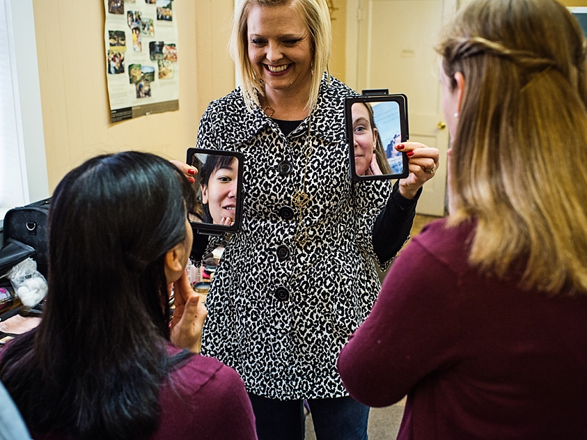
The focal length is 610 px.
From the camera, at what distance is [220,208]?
4.68ft

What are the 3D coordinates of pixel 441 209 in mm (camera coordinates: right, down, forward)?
(1278, -87, 5263)

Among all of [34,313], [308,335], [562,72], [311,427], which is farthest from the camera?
[311,427]

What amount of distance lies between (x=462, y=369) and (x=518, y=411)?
8cm

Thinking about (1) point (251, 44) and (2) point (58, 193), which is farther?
(1) point (251, 44)

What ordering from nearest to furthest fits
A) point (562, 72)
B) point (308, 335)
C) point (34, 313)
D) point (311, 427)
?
point (562, 72), point (308, 335), point (34, 313), point (311, 427)

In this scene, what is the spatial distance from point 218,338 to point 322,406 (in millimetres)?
292

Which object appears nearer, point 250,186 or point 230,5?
point 250,186

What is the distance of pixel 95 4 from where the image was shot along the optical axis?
2.25 meters

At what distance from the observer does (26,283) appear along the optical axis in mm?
1780

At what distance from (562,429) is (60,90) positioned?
1.89 metres

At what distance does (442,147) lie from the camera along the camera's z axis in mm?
4986

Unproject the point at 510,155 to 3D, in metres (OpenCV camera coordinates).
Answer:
(0.26, -0.08, 0.72)

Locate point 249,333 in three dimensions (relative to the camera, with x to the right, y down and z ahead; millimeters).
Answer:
(-103, 267, 1435)

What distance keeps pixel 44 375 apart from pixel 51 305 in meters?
0.09

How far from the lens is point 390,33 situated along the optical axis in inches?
198

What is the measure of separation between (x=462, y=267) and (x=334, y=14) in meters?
4.60

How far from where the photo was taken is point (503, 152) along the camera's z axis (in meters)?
0.73

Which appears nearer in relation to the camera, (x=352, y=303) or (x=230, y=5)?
(x=352, y=303)

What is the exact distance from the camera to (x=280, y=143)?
143 centimetres

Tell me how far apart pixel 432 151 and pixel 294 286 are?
1.46 ft

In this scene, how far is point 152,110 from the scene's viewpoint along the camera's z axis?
2.69m

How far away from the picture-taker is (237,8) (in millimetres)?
1468
